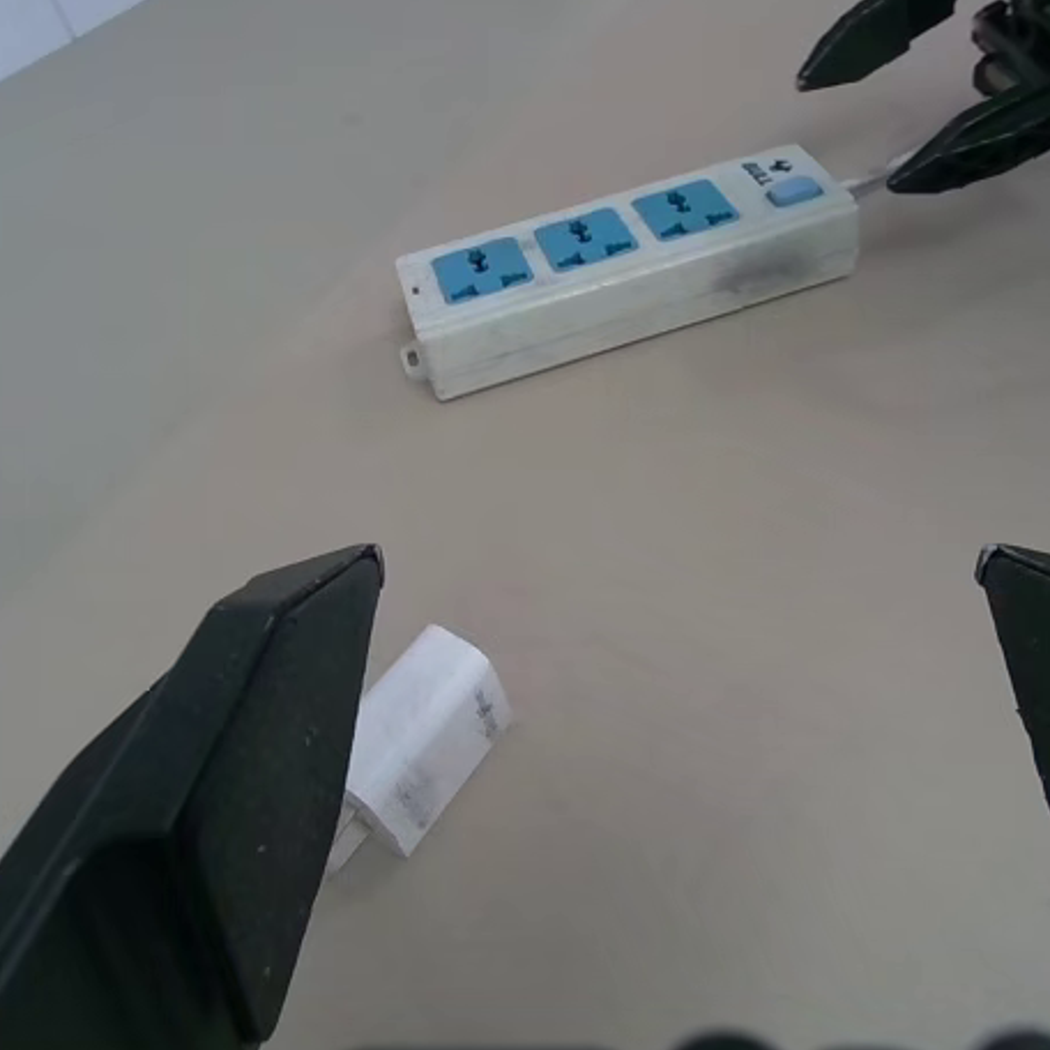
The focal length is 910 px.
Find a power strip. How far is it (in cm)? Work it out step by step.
Position in the image: (528, 298)
Opposite edges: (415, 331), (855, 201)
Apparent size = √((855 - 415)² + (331 - 201)²) = 459 px
Actual size ≈ 16.9 cm
Distance from the camera = focal length · actual size / apparent size = 910 · 16.9 / 459 = 33.5 cm
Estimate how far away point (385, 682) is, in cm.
22.7
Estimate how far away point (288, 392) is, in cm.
35.2
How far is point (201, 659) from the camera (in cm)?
7.0
